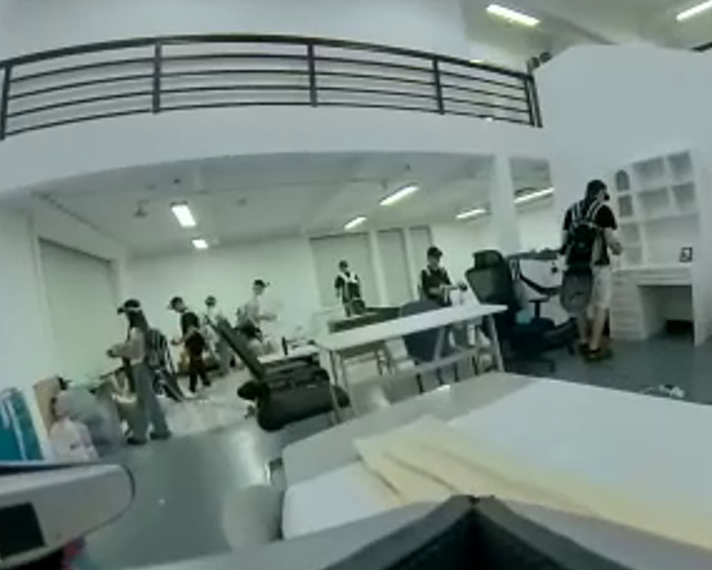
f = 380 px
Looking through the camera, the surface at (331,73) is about 3.95 meters away.
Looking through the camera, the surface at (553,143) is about 4.39 meters away.
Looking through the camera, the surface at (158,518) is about 2.09 meters away.
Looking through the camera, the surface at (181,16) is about 3.64 meters away.
